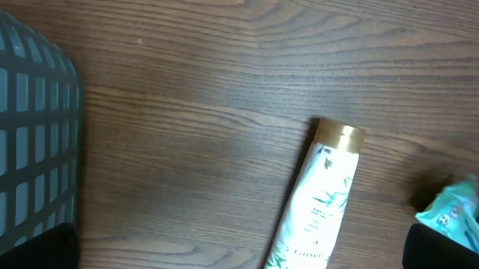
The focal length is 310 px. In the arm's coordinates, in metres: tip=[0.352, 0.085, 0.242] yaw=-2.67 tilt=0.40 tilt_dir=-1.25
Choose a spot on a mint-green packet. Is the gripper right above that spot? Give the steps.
Mint-green packet: at (449, 216)
Where the gripper would land: (222, 150)
Gap right in the image ≈ 0.223 m
Gap up in the image ≈ -0.058 m
Image right, in the arm's axes = (cos(yaw), sin(yaw)) = (cos(-2.67), sin(-2.67)) = (-0.891, -0.454)
Image up, in the arm's axes = (-sin(yaw), cos(yaw)) = (0.454, -0.891)
Move = gap right × image right + gap up × image up = 0.223 × (-0.891, -0.454) + (-0.058) × (0.454, -0.891) = (-0.225, -0.050) m
Goal = tip + move = (0.352, 0.085) + (-0.225, -0.050) = (0.127, 0.035) m
Length of the move = √((-0.225)² + (-0.050)²) = 0.230 m
Lined up (within 0.02 m)? 0.230 ≥ 0.02, so no
